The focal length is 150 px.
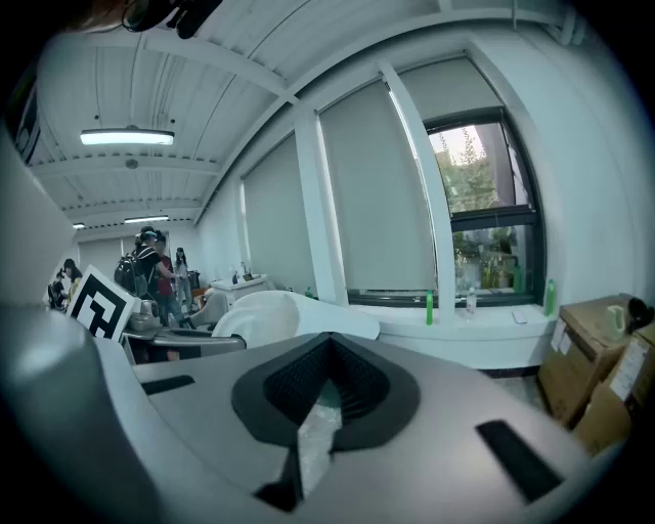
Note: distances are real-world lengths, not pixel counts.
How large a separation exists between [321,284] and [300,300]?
326mm

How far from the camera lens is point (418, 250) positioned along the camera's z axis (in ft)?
3.415

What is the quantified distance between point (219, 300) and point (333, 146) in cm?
177.0

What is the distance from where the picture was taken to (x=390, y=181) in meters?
1.079

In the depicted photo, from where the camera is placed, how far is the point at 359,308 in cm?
136.0

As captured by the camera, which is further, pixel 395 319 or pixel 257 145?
pixel 257 145

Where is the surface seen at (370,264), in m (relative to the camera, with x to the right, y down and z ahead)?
(0.355, 0.057, 1.275)

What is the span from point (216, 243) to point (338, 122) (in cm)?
339.5

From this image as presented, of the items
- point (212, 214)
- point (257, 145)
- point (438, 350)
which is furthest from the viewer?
point (212, 214)

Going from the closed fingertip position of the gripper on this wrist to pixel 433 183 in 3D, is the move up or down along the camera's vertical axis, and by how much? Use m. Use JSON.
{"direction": "up", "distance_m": 0.493}

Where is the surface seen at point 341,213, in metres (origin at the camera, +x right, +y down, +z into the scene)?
(0.113, -0.403, 1.370)

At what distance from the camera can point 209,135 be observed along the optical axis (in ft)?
4.990

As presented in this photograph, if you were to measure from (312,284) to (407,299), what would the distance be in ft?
3.098

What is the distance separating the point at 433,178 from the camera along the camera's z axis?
759 mm

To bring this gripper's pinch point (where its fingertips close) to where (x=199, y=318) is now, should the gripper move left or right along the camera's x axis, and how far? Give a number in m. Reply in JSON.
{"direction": "left", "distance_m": 1.170}

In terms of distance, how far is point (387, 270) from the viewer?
47.24 inches

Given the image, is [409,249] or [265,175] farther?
[265,175]

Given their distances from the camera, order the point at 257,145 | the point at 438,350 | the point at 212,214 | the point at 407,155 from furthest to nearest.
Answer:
the point at 212,214 → the point at 257,145 → the point at 407,155 → the point at 438,350

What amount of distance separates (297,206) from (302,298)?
98.7 cm

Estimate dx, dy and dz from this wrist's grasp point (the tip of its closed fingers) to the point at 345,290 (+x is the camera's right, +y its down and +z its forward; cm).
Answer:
(16.4, 25.2, 133.1)

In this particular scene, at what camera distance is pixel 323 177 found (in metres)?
1.341

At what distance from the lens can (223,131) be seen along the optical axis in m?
1.563

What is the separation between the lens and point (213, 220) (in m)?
3.117

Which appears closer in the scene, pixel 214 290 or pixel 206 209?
pixel 214 290

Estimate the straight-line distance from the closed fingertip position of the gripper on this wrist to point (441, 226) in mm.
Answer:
973

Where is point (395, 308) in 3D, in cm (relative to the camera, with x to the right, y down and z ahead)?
(57.5, 43.8, 123.9)

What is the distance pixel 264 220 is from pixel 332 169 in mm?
1204
